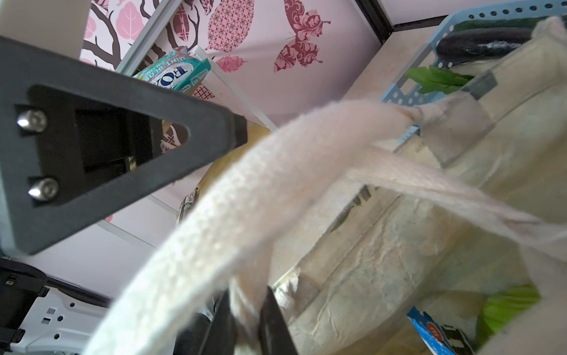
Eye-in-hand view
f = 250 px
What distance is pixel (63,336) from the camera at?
Its depth is about 28.7 centimetres.
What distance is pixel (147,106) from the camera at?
Its depth is about 7.7 centimetres.
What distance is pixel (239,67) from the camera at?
Its depth is about 58.5 centimetres.
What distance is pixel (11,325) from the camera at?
Its depth is about 25.7 centimetres.
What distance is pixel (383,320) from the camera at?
Its depth is about 22.4 centimetres.
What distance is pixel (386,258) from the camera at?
Its depth is about 20.2 centimetres.
